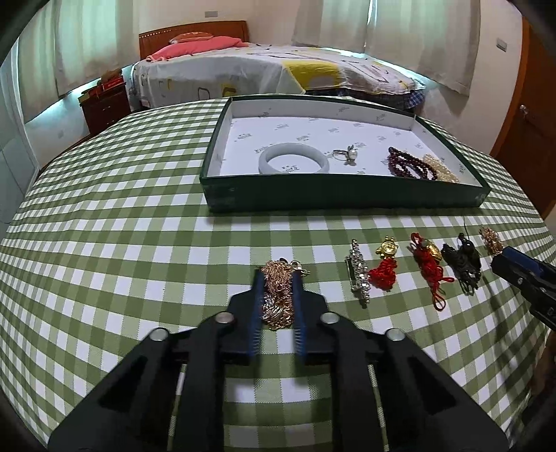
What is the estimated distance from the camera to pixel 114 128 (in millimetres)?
307

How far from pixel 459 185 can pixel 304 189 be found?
0.164 m

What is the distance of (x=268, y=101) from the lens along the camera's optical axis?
11.02 inches

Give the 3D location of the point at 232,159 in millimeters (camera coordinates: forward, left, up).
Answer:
(213, 48, 68)

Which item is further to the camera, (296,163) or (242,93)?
(242,93)

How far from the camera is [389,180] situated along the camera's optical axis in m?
0.149

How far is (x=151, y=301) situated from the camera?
0.370 ft

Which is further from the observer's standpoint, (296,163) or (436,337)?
(296,163)

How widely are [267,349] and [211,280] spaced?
0.055 meters

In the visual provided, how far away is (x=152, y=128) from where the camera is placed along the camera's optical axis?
284 mm

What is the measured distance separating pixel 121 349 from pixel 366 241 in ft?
0.610

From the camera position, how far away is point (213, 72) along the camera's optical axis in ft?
1.869

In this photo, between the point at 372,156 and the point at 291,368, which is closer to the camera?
the point at 291,368

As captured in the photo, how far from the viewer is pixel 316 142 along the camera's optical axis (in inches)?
9.61

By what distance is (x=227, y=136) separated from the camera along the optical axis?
0.808 ft

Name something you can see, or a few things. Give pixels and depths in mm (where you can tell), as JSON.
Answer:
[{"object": "dark red bead bracelet", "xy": [405, 166]}, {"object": "gold chain", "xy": [276, 292]}, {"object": "gold coin", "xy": [429, 262], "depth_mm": 128}, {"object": "red tassel", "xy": [385, 266], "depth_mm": 128}, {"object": "pearl ring", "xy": [348, 155]}, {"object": "crystal brooch", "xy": [359, 273], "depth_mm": 124}]

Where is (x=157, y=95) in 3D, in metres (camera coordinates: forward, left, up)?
(1.024, 0.769, 0.827)

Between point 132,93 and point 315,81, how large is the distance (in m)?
2.012
